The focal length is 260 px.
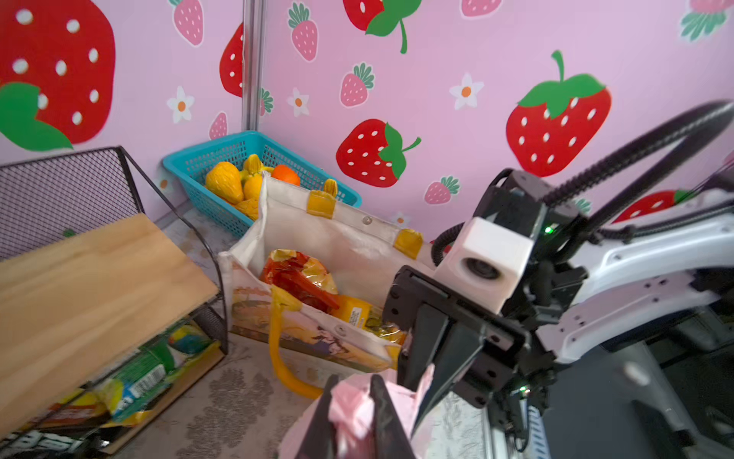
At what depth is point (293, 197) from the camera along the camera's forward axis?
1.193ft

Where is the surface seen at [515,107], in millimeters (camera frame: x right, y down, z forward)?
(326, -255, 524)

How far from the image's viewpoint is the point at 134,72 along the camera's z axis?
15.53 inches

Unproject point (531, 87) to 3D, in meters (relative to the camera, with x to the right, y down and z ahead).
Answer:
(0.341, -0.280, 0.499)

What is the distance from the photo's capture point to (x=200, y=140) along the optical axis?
1.894ft

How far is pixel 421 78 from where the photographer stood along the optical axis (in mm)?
542

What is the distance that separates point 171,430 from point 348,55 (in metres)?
0.684

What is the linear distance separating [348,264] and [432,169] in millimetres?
362

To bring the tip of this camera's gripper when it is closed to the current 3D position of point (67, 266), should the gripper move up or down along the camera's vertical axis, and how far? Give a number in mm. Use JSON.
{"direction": "up", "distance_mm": 28}

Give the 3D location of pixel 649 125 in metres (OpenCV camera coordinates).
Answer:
(0.552, -0.204, 0.482)

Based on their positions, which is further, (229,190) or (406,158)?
(406,158)

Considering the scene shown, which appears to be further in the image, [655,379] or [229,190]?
[655,379]

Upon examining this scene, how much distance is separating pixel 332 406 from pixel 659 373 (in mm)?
1110

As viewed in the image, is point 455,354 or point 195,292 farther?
point 195,292

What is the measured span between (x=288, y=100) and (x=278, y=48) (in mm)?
101

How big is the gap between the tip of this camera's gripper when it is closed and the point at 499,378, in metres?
0.151

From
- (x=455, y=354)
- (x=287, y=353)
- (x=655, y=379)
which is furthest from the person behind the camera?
(x=655, y=379)

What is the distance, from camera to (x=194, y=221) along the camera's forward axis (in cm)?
55.4

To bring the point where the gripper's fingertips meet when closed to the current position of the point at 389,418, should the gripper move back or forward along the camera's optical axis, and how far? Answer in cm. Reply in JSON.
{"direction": "back", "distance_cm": 2.4}

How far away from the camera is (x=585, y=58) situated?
45.4 cm

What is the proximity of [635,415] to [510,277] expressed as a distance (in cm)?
81.2

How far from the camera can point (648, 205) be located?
56.4 cm

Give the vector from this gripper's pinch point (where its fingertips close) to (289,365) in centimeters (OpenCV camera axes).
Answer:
(-10.9, 14.2, 33.1)

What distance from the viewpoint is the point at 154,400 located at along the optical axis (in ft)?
1.040

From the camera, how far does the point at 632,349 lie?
0.746 m

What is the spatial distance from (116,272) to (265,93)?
1.794 feet

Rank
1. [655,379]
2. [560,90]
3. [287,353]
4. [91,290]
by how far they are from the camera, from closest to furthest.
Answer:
[91,290] < [287,353] < [560,90] < [655,379]
